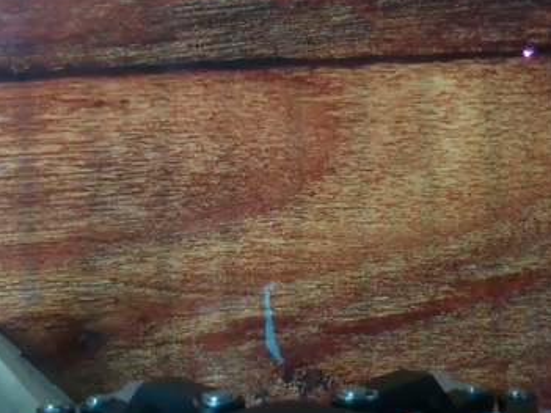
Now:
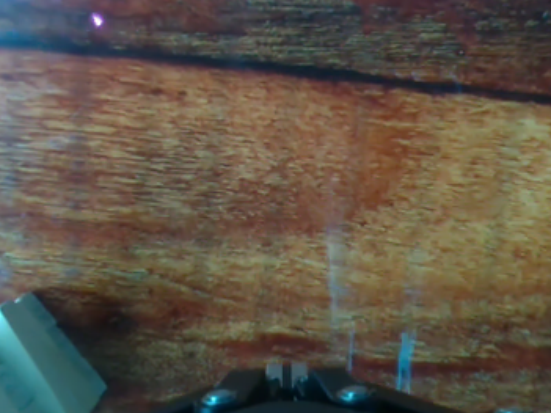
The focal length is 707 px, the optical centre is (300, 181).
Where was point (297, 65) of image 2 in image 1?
[228, 60]
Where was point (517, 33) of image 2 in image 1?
[412, 6]
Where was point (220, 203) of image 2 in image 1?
[175, 199]
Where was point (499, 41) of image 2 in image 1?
[399, 14]
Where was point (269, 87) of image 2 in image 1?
[206, 83]
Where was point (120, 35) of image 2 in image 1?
[57, 57]
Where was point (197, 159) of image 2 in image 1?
[146, 161]
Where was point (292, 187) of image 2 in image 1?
[241, 172]
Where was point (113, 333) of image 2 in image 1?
[82, 353]
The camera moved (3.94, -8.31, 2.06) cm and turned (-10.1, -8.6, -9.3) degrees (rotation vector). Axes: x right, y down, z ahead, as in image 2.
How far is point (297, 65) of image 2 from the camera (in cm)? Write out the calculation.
In image 1: (228, 60)
Lens distortion: small
Corrected for the turn = (228, 60) rotated by (10.1, 8.6, 9.3) degrees = (365, -75)
Parallax in y = -75 − 65 = -140 px
Pixels from centre = -75 − 181 = -256 px
Depth = (focal length × move down − pixels from centre × move ahead) / parallax = (707 × (-8.31) − (-256) × 2.06) / (-140) = (-5875.17 − (-527.36)) / (-140) = -5347.81 / (-140) = 38.2 cm
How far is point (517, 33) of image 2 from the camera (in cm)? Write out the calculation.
In image 1: (412, 6)
Lens distortion: small
Corrected for the turn = (412, 6) rotated by (10.1, 8.6, 9.3) degrees = (576, -111)
Parallax in y = -111 − 33 = -144 px
Pixels from centre = -111 − 181 = -292 px
Depth = (focal length × move down − pixels from centre × move ahead) / parallax = (707 × (-8.31) − (-292) × 2.06) / (-144) = (-5875.17 − (-601.52)) / (-144) = -5273.65 / (-144) = 36.6 cm
